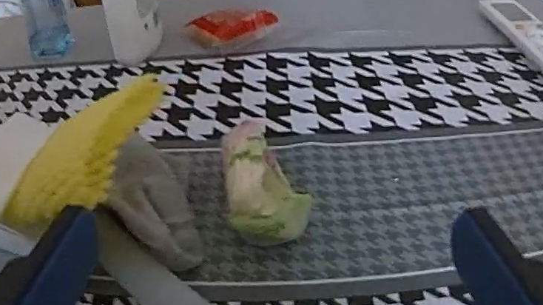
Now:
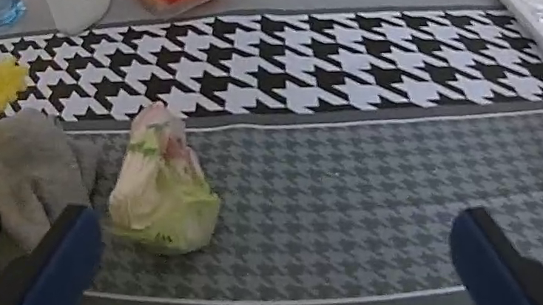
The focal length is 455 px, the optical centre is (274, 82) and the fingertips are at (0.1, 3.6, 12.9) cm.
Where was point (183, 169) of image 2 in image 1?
[275, 176]
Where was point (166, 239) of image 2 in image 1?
[282, 227]
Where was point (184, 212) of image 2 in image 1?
[288, 208]
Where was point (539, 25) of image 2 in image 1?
out of view
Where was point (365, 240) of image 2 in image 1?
[427, 228]
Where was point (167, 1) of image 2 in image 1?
[222, 38]
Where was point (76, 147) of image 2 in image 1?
[171, 161]
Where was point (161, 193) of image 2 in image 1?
[268, 193]
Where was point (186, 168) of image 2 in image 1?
[276, 176]
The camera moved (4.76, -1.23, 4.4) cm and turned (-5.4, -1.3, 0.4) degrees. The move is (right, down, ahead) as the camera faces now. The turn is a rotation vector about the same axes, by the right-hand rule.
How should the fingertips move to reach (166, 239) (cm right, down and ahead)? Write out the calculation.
Match in image 1: (282, 227)
Lens distortion: noticeable, but triangulation still works here
Corrected for the turn = (282, 227) rotated by (5.4, 1.3, -0.4) degrees = (293, 181)
Shift in x = 293 - 166 = 127 px
Pixels from centre = 293 - 274 = 19 px
Depth = (focal length * move right - pixels from centre * move ahead) / shift = (455 * 4.76 - 19 * 4.4) / 127 = (2165.8 - 83.6) / 127 = 2082.2 / 127 = 16.4 cm
Right of the camera ~ -4.2 cm
Down from the camera ~ 6.1 cm
Offset = (right, down, depth) - fingertips = (-4.2, 6.1, 16.4) - (0.1, 3.6, 12.9) = (-4.3, 2.5, 3.5) cm
Between the fingers? no
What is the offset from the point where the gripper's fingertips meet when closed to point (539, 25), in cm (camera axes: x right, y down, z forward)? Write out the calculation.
Match in image 1: out of view, so can't triangulate
Depth by eye ~ 28.1 cm
Right of the camera ~ 18.8 cm
Down from the camera ~ -4.0 cm
Offset = (right, down, depth) - fingertips = (18.8, -4.0, 28.1) - (0.1, 3.6, 12.9) = (18.7, -7.6, 15.2) cm
Between the fingers? no
